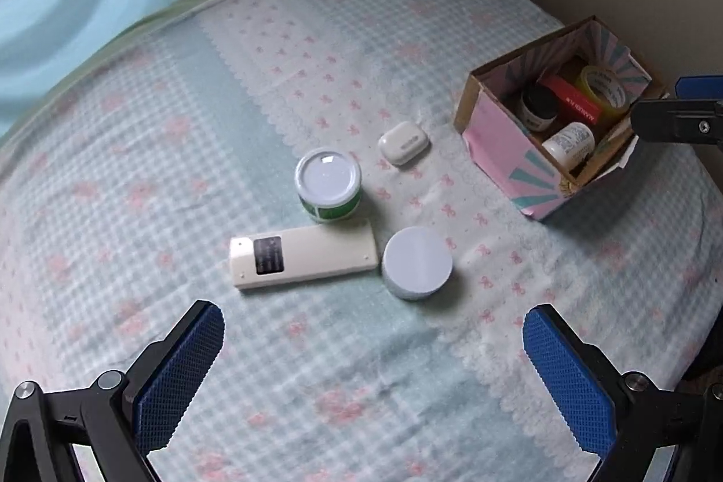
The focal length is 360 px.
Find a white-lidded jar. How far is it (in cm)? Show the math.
Position in the image: (328, 177)
Opposite edges: (327, 147), (329, 221)
Size in pixels = √((329 − 327)² + (221 − 147)²) = 74 px
Real size ≈ 8.4 cm
Distance from the camera = focal length × real size / size in pixels = 360 × 8.4 / 74 = 40.9 cm
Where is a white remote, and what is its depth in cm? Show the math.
Position in the image: (305, 253)
Opposite edges: (229, 265), (375, 242)
Size in pixels = √((375 − 229)² + (265 − 242)²) = 148 px
Real size ≈ 16.6 cm
Distance from the camera = focal length × real size / size in pixels = 360 × 16.6 / 148 = 40.4 cm
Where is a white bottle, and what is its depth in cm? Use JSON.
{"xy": [572, 143], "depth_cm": 40.0}
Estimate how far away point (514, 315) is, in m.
0.384
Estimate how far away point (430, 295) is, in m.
0.389
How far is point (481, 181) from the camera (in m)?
0.451
